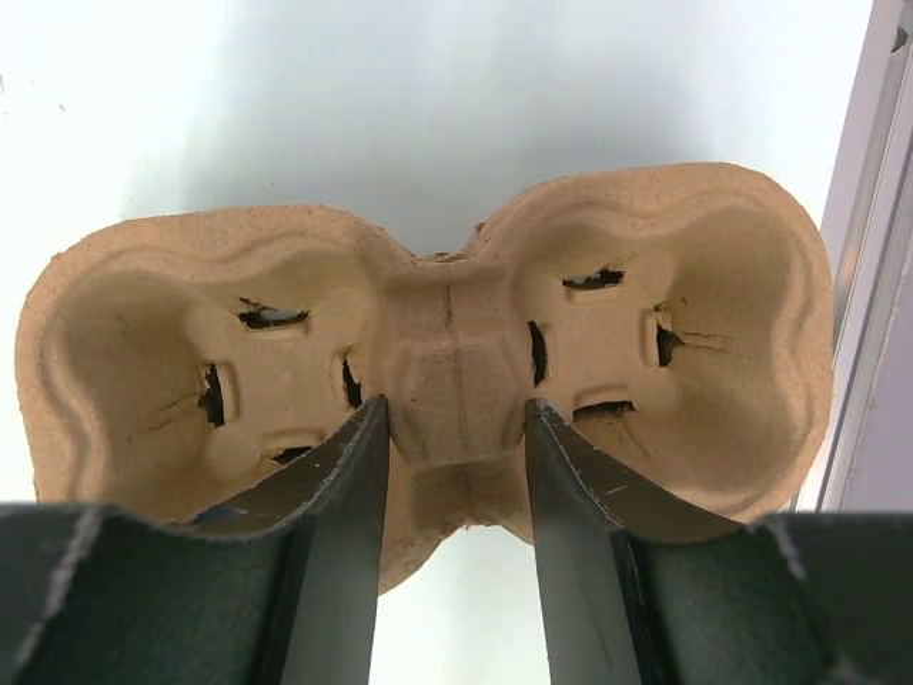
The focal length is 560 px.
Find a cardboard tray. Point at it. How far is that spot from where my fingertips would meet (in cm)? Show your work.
Where the fingertips would meet: pixel (458, 409), depth ≈ 14.9 cm
Cardboard tray: pixel (157, 328), depth ≈ 16.1 cm
Forward = object depth − fingertip depth = 16.1 − 14.9 = 1.2 cm
Right of the fingertips ≈ -8.7 cm
Down from the fingertips ≈ -2.2 cm
Total distance = √(forward² + right² + down²) = √(1.2² + (-8.7)² + (-2.2)²) = 9.1 cm
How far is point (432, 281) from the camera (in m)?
0.14
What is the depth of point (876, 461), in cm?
28.0
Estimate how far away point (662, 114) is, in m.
0.21
